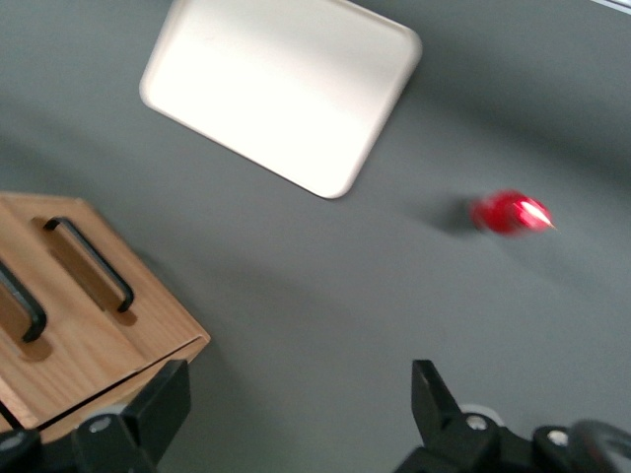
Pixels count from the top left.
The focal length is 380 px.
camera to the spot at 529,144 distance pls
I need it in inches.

It's 20.7 inches away.

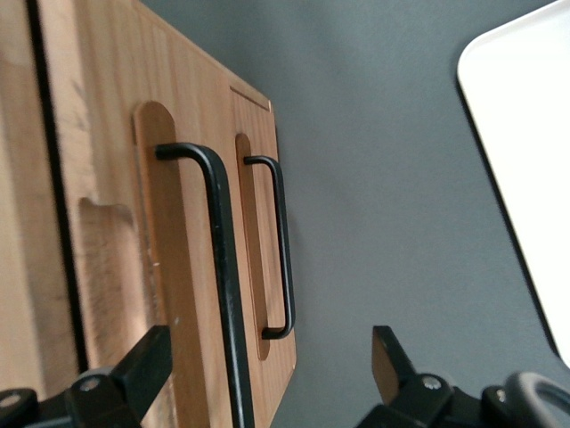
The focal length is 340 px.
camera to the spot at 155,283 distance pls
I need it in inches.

It's 6.5 inches away.

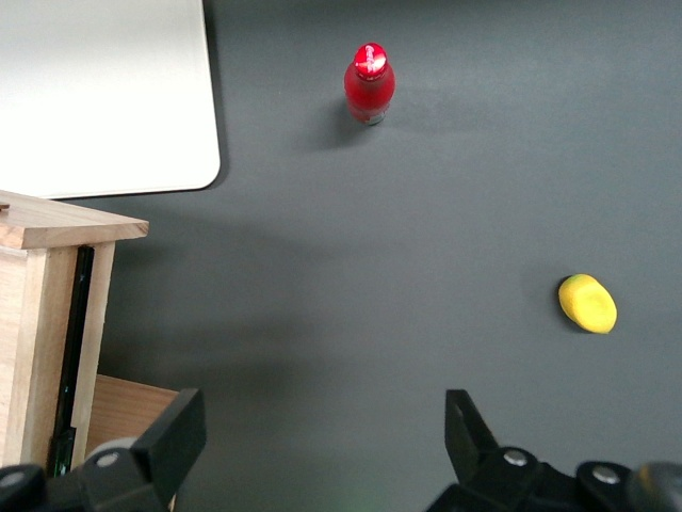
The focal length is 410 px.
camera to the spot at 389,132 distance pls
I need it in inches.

It's 20.8 inches away.

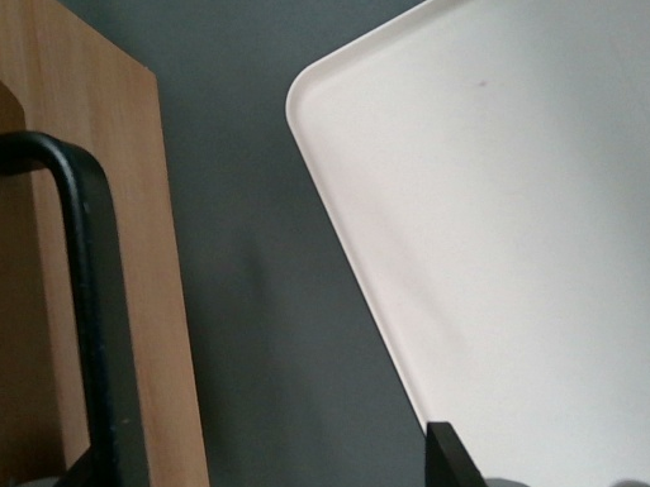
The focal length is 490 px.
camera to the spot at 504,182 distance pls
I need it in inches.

It's 13.6 inches away.

